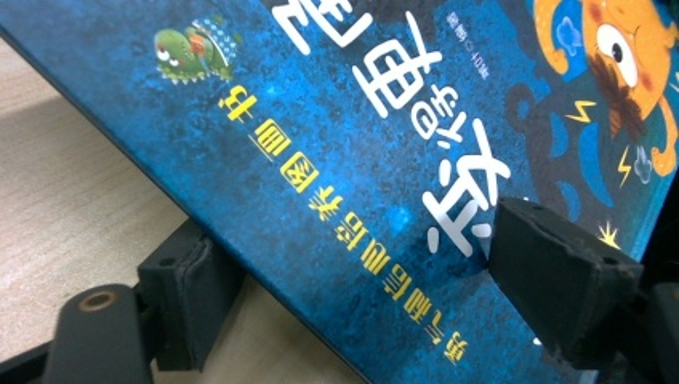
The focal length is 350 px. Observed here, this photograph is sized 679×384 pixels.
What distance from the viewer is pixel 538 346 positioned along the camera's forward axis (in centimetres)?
10.1

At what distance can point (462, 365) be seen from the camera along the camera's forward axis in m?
0.09

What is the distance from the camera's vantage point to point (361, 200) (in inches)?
3.14

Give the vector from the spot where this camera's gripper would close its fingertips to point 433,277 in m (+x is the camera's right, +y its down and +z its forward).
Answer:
(0.014, 0.014, -0.027)

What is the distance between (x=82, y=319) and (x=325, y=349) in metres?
0.07

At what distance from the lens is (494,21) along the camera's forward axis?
0.350 feet

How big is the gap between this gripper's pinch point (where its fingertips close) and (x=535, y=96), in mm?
67

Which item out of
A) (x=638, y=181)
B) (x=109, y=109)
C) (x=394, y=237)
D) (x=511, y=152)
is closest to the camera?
(x=109, y=109)

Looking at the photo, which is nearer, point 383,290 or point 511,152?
point 383,290

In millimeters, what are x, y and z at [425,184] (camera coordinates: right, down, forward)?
(22, -2, 88)

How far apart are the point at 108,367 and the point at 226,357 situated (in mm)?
58

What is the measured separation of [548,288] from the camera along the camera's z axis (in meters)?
0.07

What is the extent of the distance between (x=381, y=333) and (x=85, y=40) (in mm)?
82

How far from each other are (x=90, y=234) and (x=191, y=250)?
0.05m

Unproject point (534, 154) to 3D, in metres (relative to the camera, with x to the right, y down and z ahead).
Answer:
(0.061, -0.012, 0.109)

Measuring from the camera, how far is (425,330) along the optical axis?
3.32 inches

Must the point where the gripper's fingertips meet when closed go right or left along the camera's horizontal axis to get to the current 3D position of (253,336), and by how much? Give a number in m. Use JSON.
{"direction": "left", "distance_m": 0.035}

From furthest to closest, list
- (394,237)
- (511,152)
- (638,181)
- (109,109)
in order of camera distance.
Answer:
(638,181)
(511,152)
(394,237)
(109,109)

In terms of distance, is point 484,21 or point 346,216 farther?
point 484,21

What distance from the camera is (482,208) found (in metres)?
0.10

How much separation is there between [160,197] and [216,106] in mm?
53

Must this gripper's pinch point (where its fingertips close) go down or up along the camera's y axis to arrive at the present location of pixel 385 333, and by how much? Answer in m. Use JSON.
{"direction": "down", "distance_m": 0.025}

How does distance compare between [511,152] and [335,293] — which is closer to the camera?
[335,293]

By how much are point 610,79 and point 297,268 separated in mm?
155

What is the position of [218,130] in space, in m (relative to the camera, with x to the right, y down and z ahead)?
(-0.024, -0.012, 0.068)

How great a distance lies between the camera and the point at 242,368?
0.10 meters

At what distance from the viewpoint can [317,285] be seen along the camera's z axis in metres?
0.07
